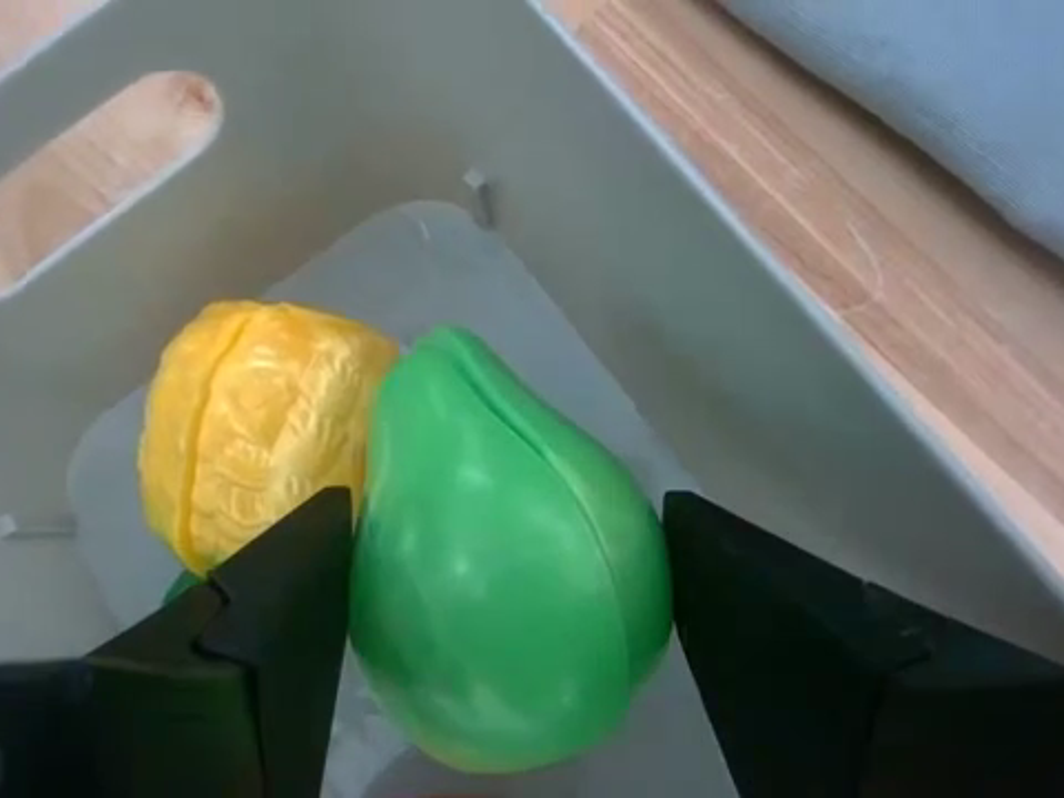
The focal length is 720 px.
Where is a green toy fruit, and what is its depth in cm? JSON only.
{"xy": [508, 612], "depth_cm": 8.9}
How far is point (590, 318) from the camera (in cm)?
15.0
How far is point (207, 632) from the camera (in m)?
0.07
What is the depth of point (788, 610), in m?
0.07
